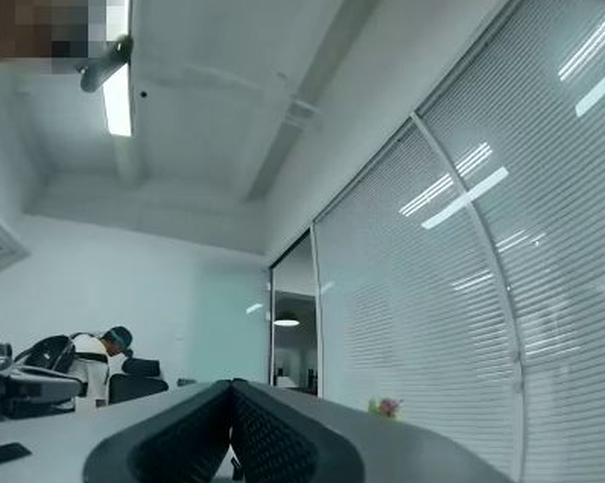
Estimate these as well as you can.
Operator: Quick one: the spot at pixel (391, 272) nearer the lens than the spot at pixel (152, 289)? Yes or no?
Robot: Yes
Operator: Straight-line distance, the spot at pixel (370, 207) to the spot at pixel (347, 245)? (in m)
Robot: 0.29 meters
Operator: As seen in the photo, which lies farther from the camera: the spot at pixel (143, 383) or the spot at pixel (432, 306)?
Robot: The spot at pixel (143, 383)
Operator: What's the z-distance of the spot at pixel (347, 245) from the camera? (in m)
Robot: 1.61 meters
Operator: What's the distance to the spot at pixel (370, 207) from the camera position? (in m)
Robot: 1.51 meters
